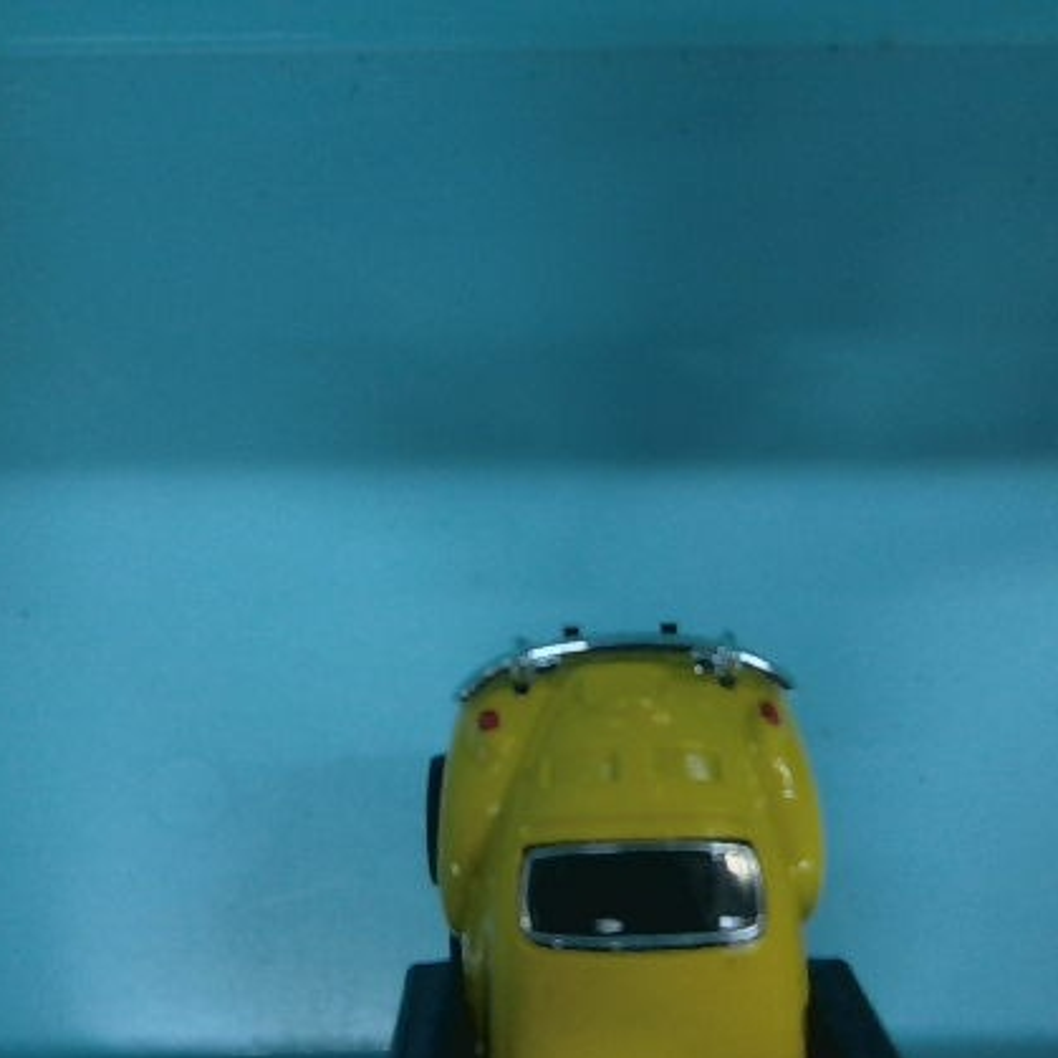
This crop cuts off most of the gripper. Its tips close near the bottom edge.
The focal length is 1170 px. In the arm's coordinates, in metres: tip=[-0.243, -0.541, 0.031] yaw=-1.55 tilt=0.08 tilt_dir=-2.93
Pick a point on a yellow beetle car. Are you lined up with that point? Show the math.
Yellow beetle car: pixel (622, 794)
Spot straight below the gripper: (626, 1028)
Offset right in the image ~ -0.002 m
Offset up in the image ~ 0.043 m
Image right, in the arm's axes = (cos(yaw), sin(yaw)) = (cos(-1.55), sin(-1.55)) = (0.021, -1.000)
Image up, in the arm's axes = (-sin(yaw), cos(yaw)) = (1.000, 0.021)
Move = offset right * image right + offset up * image up = -0.002 * (0.021, -1.000) + 0.043 * (1.000, 0.021) = (0.043, 0.003) m
New position = tip + move = (-0.243, -0.541) + (0.043, 0.003) = (-0.200, -0.538) m
Length of the move = sqrt(0.043**2 + 0.003**2) = 0.043 m
Lined up (within 0.02 m)? 0.043 >= 0.02, so no
